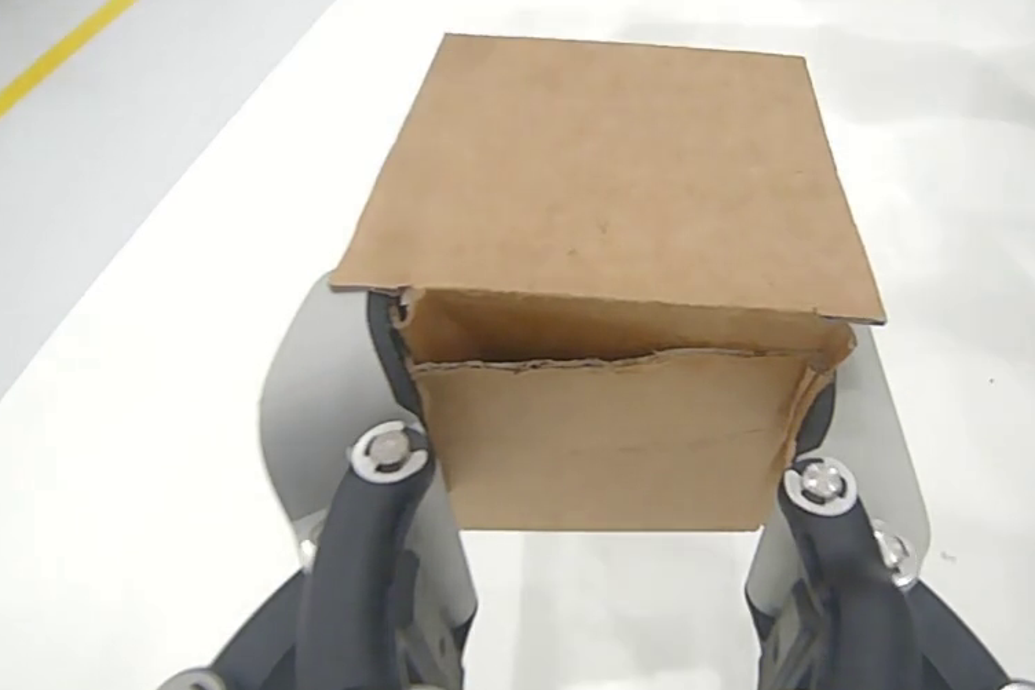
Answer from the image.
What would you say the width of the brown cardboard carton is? 8.2 centimeters
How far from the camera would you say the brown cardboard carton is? 11.4 centimeters
